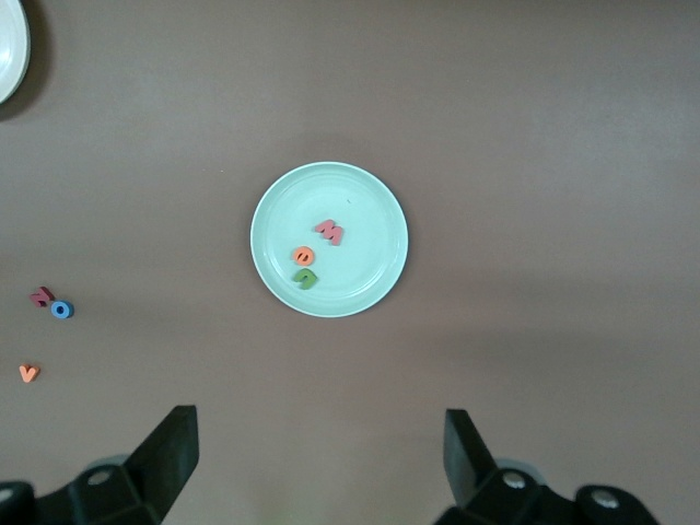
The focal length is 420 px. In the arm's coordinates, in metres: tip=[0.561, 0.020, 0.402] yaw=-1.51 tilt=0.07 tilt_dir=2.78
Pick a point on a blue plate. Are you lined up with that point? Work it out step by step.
Blue plate: at (358, 270)
Going straight down, the gripper lands at: (349, 256)
Offset right in the image ≈ 0.011 m
Offset up in the image ≈ -0.020 m
Image right, in the arm's axes = (cos(yaw), sin(yaw)) = (cos(-1.51), sin(-1.51)) = (0.061, -0.998)
Image up, in the arm's axes = (-sin(yaw), cos(yaw)) = (0.998, 0.061)
Move = offset right × image right + offset up × image up = 0.011 × (0.061, -0.998) + (-0.020) × (0.998, 0.061) = (-0.019, -0.012) m
Goal = tip + move = (0.561, 0.020) + (-0.019, -0.012) = (0.542, 0.008) m
Length of the move = √((-0.019)² + (-0.012)²) = 0.022 m
Lined up (within 0.02 m)? 0.022 ≥ 0.02, so no
